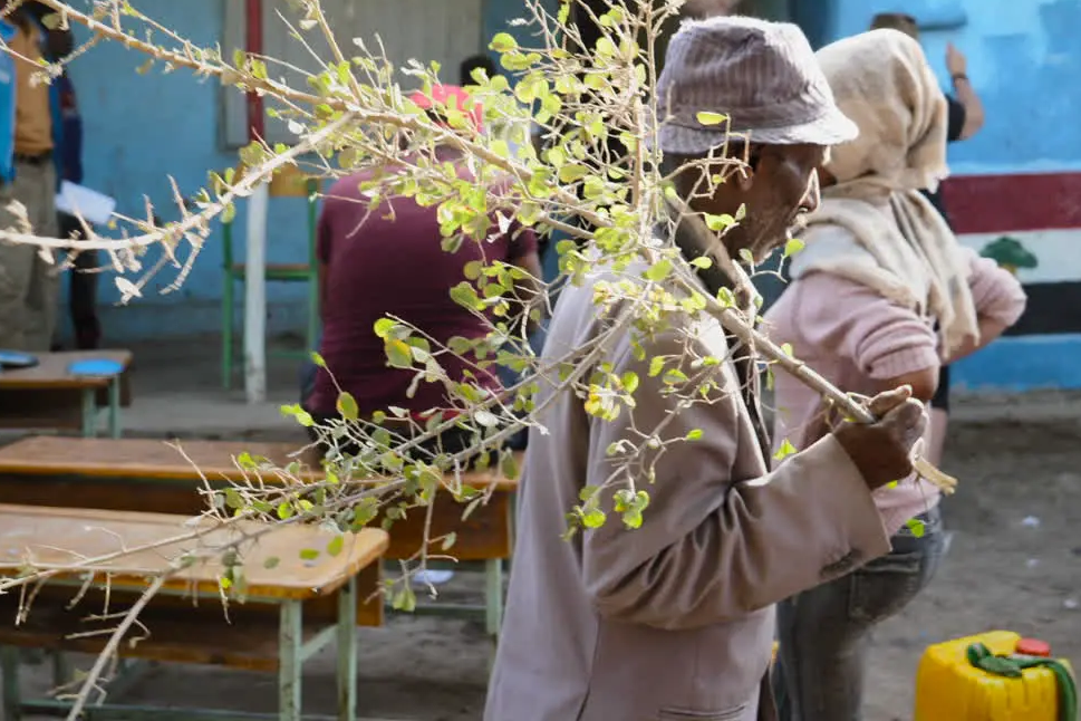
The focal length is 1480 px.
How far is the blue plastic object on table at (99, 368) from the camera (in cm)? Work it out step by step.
Opposite edges: (68, 367), (124, 367)
Actual span ≈ 19.2 cm
Apparent span = 124 - 68 = 56 px
Distance from the camera = focal length · actual span / apparent span = 1480 · 19.2 / 56 = 507.4 cm
